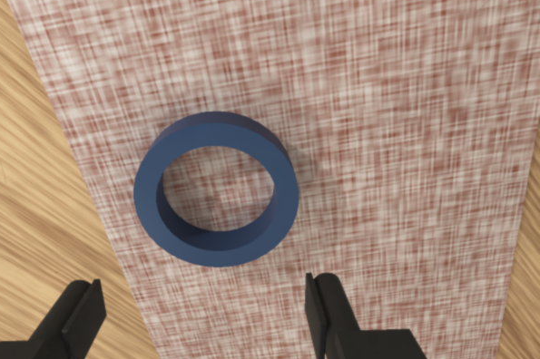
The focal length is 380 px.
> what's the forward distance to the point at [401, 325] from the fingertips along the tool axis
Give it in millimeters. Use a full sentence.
The gripper's remaining advance to be level with the point at [401, 325] is 144 mm.
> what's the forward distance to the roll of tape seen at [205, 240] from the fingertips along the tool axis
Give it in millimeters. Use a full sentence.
The gripper's remaining advance to be level with the roll of tape seen at [205, 240] is 117 mm.
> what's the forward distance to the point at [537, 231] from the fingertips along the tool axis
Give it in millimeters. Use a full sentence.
The gripper's remaining advance to be level with the point at [537, 231] is 135 mm.
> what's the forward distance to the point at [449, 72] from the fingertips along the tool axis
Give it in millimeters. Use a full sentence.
The gripper's remaining advance to be level with the point at [449, 72] is 118 mm.
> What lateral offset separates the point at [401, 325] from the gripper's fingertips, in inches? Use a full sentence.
Centering the tool tip on the point at [401, 325] calls for a sideways translation of 5.9 in to the right.
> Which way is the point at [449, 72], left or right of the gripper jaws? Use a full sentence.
The lateral correction needed for the point at [449, 72] is to the right.
